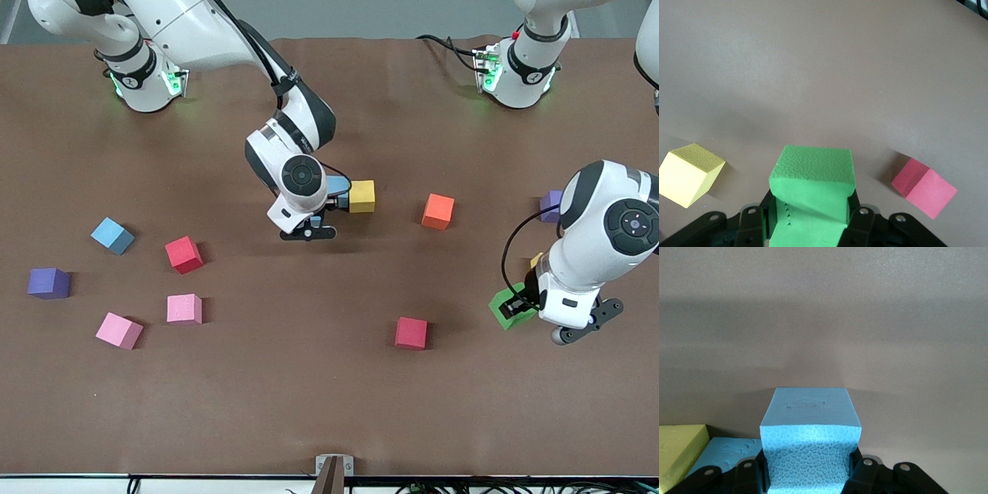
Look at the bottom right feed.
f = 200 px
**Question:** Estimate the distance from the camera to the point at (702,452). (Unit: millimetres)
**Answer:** 174 mm.

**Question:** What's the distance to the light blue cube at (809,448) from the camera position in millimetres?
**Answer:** 119 mm.

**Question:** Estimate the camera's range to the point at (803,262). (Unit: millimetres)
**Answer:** 134 mm.

